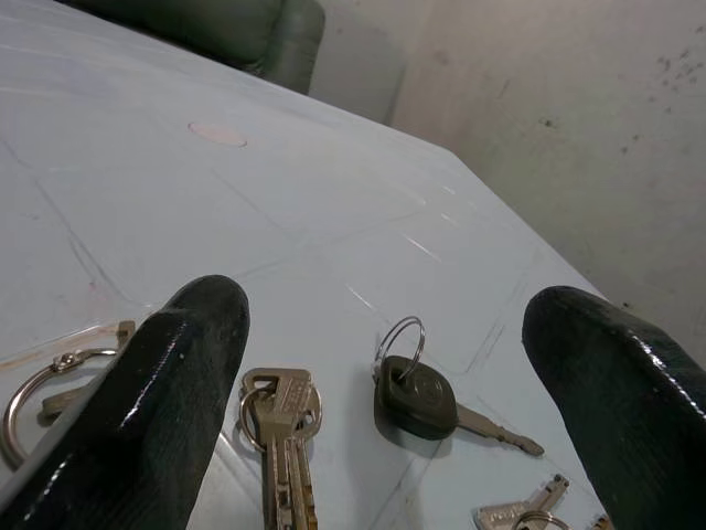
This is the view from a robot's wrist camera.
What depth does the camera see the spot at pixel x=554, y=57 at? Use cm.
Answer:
95.4 cm
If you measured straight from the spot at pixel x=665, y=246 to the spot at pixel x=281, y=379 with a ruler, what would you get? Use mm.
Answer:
814 mm
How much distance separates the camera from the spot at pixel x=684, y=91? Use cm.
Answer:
75.6 cm
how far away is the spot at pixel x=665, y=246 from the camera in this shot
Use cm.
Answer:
75.9 cm
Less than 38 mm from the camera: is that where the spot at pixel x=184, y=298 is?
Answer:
nope
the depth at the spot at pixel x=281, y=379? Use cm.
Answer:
16.0 cm
